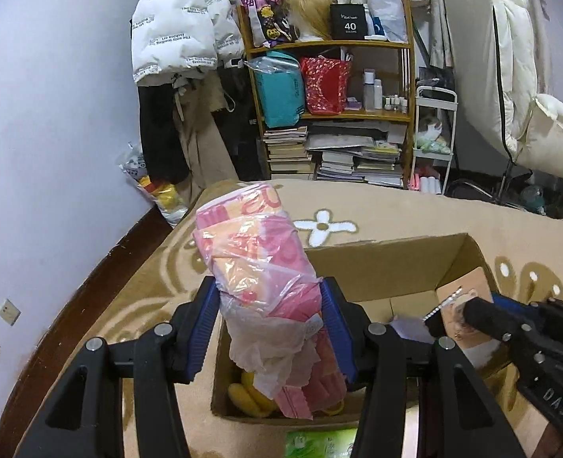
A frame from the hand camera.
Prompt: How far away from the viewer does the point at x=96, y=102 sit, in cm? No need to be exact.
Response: The camera is 74 centimeters from the point at x=96, y=102.

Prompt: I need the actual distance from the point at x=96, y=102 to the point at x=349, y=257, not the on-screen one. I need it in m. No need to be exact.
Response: Just about 1.18 meters.

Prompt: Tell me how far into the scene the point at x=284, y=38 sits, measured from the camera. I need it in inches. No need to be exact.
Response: The camera is 31 inches from the point at x=284, y=38.

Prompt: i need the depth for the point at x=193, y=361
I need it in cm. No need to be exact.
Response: 7 centimeters.

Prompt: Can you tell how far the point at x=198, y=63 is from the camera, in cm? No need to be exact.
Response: 62 centimeters.

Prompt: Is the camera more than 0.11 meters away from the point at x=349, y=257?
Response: Yes

